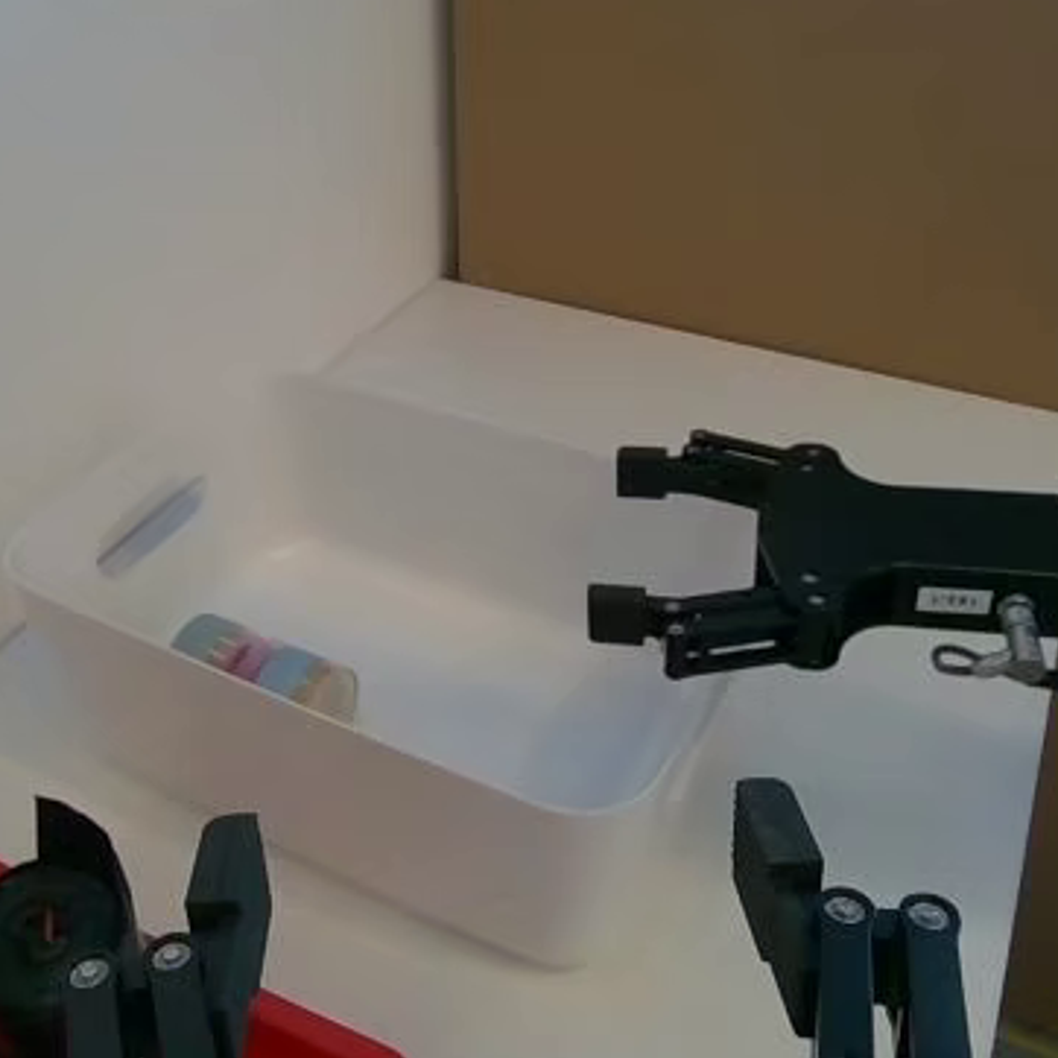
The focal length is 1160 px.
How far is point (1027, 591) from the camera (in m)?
0.336
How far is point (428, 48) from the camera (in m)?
0.843
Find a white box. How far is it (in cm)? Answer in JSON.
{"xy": [398, 539], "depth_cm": 63.3}
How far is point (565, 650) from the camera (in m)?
0.593
